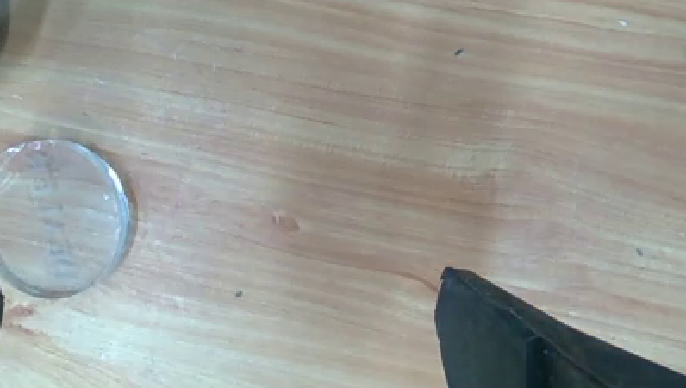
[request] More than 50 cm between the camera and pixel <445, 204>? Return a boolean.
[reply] False
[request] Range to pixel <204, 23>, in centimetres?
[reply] 24.6 cm.
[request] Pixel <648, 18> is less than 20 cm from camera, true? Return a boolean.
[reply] False
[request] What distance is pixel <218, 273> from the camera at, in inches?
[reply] 10.1 in.
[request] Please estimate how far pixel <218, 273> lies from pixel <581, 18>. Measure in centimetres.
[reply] 14.4 cm.
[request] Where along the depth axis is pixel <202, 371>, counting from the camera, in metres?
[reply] 0.263 m.
